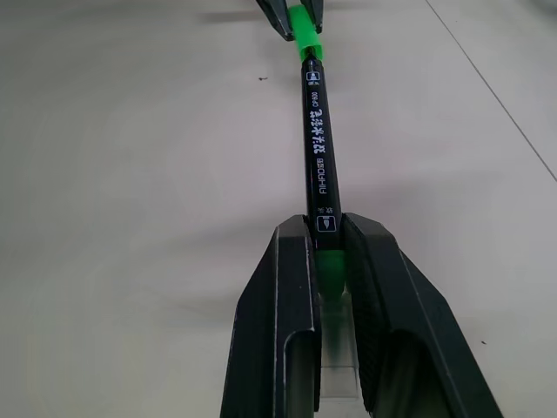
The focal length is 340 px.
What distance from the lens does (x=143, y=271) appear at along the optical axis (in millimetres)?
164

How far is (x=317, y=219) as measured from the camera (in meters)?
0.09

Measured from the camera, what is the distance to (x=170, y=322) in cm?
15.4

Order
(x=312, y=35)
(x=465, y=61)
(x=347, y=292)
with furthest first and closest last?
1. (x=465, y=61)
2. (x=312, y=35)
3. (x=347, y=292)

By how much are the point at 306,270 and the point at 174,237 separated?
0.12 metres

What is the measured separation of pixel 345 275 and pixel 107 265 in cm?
12.2

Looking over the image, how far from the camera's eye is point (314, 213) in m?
0.10

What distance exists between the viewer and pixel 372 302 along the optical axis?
63mm

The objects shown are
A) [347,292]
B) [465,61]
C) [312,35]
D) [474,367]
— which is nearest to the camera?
[474,367]

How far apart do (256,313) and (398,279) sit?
0.03 meters

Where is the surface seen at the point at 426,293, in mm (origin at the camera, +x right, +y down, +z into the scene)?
(28, 16, 63)

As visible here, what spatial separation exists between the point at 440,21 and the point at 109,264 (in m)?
0.35

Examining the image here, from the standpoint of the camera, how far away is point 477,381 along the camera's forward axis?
0.174 feet

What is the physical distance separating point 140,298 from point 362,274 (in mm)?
121

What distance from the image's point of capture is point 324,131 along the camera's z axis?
0.11m

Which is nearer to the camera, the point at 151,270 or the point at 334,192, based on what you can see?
the point at 334,192

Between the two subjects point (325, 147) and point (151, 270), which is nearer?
point (325, 147)

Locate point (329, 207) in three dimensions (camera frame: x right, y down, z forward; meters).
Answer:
(0.015, 0.000, 0.095)

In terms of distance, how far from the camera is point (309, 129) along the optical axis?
107 millimetres

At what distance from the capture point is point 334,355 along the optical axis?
0.08 meters

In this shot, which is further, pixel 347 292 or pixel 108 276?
pixel 108 276

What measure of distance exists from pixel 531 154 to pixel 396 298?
0.27 metres

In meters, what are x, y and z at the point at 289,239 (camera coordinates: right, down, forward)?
(0.003, 0.007, 0.077)
